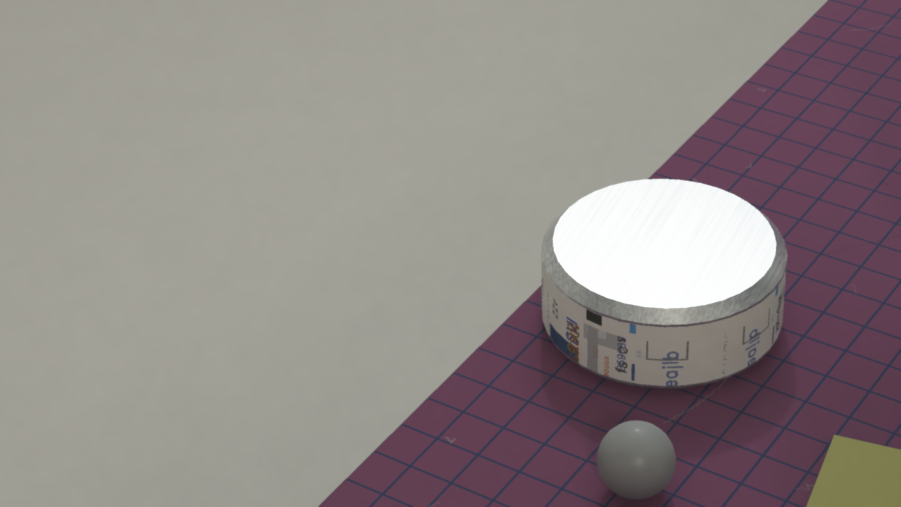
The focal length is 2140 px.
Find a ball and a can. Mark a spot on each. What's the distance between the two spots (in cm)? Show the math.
Ball: pixel (635, 460), depth ~ 67.2 cm
Can: pixel (663, 284), depth ~ 72.3 cm
Gap in the image plane ~ 5.6 cm
Depth gap = 72.3 - 67.2 = 5.1 cm
Distance = sqrt(gap in the image plane**2 + depth gap**2) = sqrt(5.6**2 + 5.1**2) = 7.6 cm
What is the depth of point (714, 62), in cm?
217.4
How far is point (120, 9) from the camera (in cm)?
230.0
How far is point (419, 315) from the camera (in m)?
1.845
